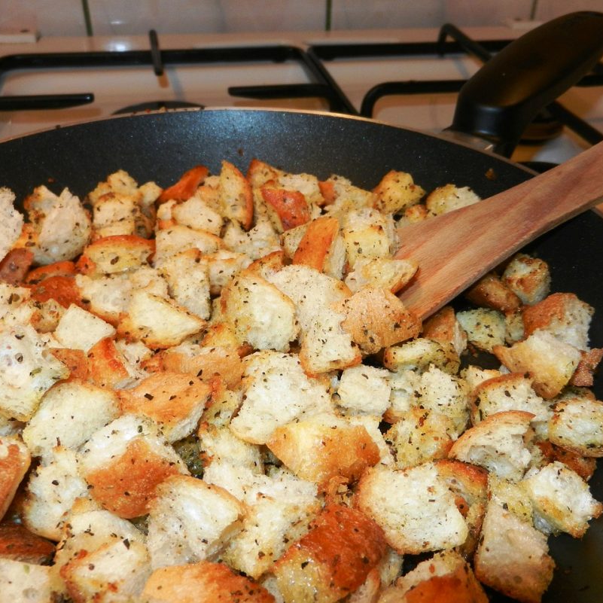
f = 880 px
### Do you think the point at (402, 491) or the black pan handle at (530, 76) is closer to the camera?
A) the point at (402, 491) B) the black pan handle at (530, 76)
A) the point at (402, 491)

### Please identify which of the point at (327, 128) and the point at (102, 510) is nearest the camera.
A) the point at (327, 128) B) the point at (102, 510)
B) the point at (102, 510)

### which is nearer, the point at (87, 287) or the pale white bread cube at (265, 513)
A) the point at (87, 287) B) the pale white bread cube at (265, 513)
B) the pale white bread cube at (265, 513)

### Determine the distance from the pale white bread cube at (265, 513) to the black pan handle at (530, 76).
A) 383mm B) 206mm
B) 206mm

